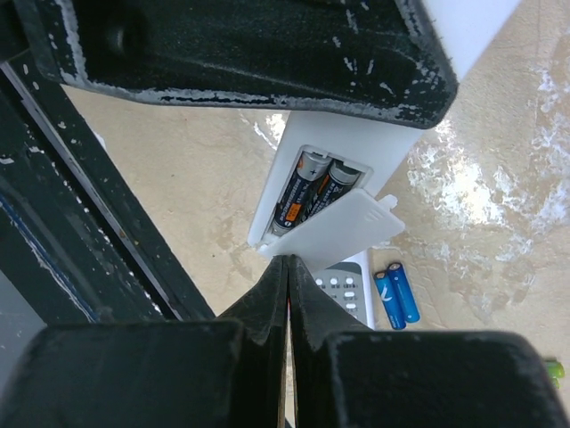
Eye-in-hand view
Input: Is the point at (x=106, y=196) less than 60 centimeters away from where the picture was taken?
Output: yes
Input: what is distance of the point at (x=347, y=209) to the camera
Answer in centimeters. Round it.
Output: 11 centimeters
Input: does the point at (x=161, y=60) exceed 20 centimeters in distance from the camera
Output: no
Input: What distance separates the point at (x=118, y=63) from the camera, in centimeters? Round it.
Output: 7 centimeters
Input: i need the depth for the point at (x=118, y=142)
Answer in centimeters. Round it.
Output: 23 centimeters
